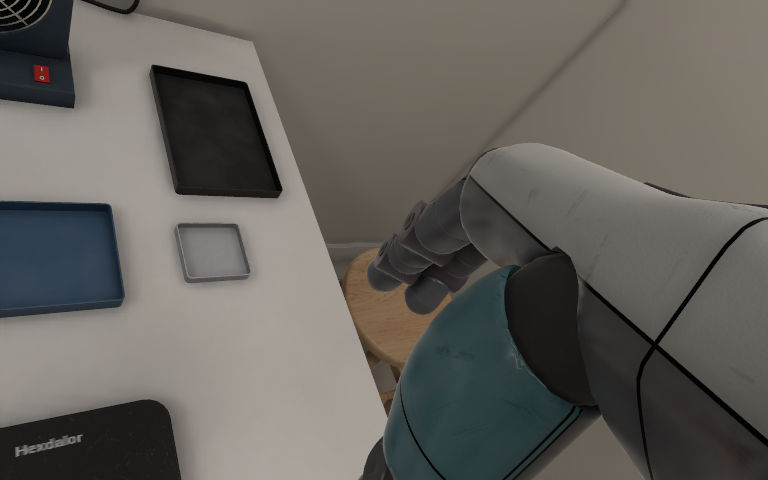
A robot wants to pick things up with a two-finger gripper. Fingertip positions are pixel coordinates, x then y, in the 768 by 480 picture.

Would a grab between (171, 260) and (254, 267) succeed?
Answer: Yes

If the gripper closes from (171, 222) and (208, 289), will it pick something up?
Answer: Yes

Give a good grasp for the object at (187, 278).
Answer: [[169, 254], [251, 251]]

